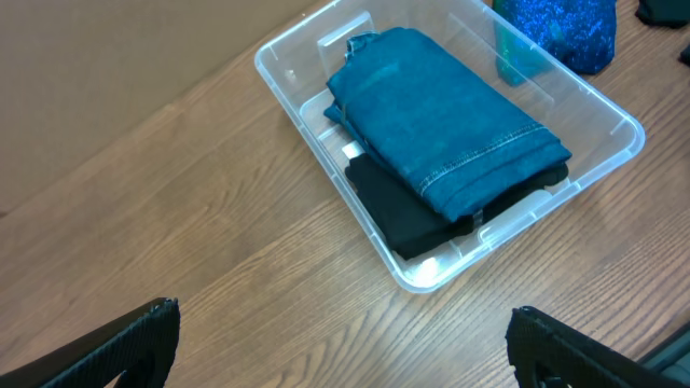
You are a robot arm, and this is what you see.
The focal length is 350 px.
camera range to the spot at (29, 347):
54 cm
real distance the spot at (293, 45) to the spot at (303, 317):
37 cm
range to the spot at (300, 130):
41 cm
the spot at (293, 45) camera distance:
49 cm
